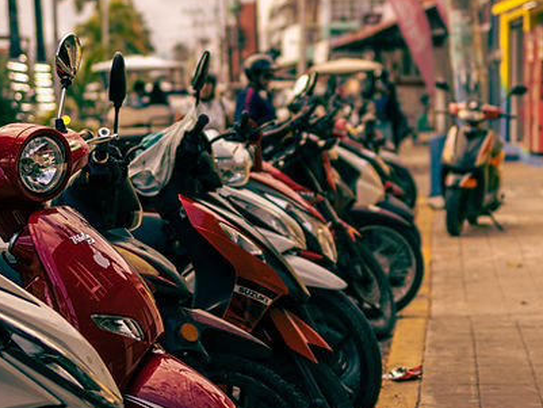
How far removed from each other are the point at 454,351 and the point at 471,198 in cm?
413

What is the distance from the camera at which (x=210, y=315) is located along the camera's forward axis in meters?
3.36

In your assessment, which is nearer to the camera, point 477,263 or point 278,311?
point 278,311

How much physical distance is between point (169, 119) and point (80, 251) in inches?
566

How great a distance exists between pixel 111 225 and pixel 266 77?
17.7ft

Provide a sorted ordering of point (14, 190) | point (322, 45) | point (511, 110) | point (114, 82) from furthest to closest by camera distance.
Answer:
point (322, 45) → point (511, 110) → point (114, 82) → point (14, 190)

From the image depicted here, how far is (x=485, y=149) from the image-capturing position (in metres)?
9.47

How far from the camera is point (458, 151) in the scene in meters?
9.49

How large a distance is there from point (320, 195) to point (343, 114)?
16.3 feet

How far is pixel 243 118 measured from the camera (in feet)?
15.3

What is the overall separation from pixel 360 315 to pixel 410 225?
2265 mm

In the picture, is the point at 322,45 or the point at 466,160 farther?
the point at 322,45

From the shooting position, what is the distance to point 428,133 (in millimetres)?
29817

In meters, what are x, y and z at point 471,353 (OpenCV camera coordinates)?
(1.13, 0.84, 5.55)

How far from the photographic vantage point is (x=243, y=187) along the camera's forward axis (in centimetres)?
446

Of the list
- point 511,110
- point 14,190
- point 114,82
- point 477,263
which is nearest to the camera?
point 14,190

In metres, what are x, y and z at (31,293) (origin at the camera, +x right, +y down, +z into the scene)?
(-0.66, 0.25, 2.74)

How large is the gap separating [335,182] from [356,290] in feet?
2.63

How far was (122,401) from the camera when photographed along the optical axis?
249 centimetres

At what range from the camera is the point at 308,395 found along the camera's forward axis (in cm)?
365

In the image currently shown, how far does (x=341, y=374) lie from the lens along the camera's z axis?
14.4 ft

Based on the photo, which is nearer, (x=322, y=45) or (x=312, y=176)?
(x=312, y=176)

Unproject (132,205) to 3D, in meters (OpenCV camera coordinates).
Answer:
(-0.49, 0.00, 3.48)
